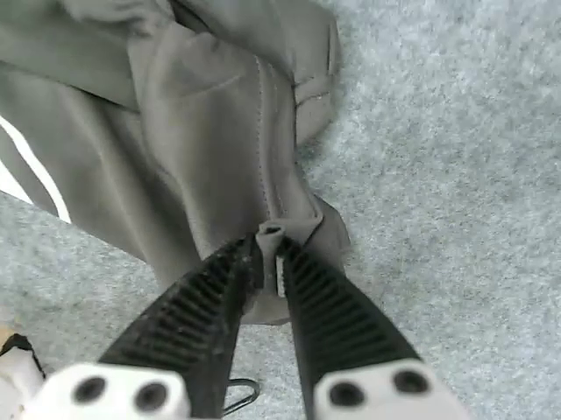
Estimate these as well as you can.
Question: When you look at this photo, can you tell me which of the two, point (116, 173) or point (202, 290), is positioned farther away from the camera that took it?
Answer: point (116, 173)

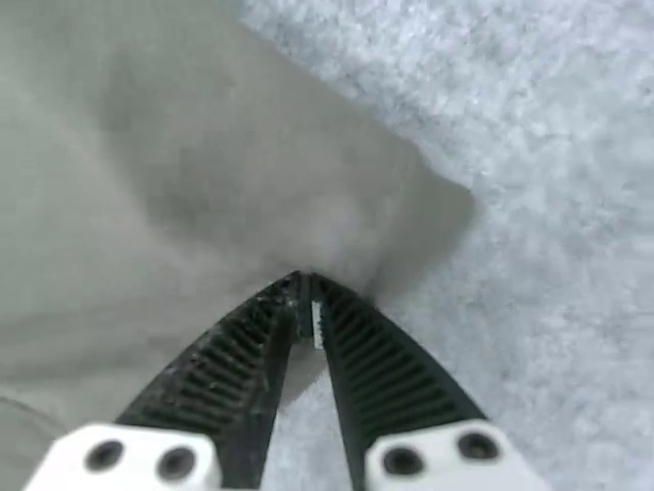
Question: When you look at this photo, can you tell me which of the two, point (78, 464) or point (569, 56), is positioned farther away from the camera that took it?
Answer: point (569, 56)

